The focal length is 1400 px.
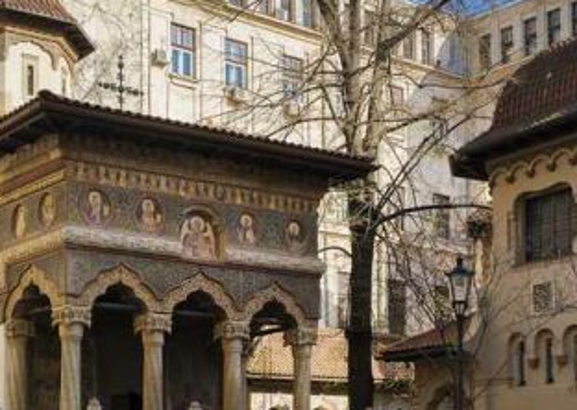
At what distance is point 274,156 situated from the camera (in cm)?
2465

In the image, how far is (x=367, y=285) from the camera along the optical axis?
25.1 m

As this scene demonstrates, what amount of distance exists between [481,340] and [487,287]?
3.62ft

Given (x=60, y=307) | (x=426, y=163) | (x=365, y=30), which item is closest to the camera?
(x=60, y=307)

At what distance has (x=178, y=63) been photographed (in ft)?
149

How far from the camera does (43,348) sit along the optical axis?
2586cm

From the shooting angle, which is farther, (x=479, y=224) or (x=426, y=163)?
(x=426, y=163)

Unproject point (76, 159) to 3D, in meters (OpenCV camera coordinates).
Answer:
(-3.38, -0.72, 22.25)

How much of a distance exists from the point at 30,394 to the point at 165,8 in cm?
2196

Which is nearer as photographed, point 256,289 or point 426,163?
point 256,289

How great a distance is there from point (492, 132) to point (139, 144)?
846cm

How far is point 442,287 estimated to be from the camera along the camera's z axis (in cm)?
3187

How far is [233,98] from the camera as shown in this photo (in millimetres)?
45156

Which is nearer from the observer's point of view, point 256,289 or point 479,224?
point 256,289

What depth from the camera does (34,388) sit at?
83.3 feet

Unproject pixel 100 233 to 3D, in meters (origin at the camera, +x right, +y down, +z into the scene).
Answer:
(-3.00, 0.46, 22.33)

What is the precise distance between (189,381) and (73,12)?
56.2 feet

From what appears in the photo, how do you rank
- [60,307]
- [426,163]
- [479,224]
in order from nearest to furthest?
1. [60,307]
2. [479,224]
3. [426,163]

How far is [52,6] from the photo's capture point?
109ft

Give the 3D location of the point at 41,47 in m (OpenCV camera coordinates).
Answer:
(-5.84, -3.74, 32.95)

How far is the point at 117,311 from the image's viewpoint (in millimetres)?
27004

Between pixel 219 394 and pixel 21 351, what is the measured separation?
5.51 metres

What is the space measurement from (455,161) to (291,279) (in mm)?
5890
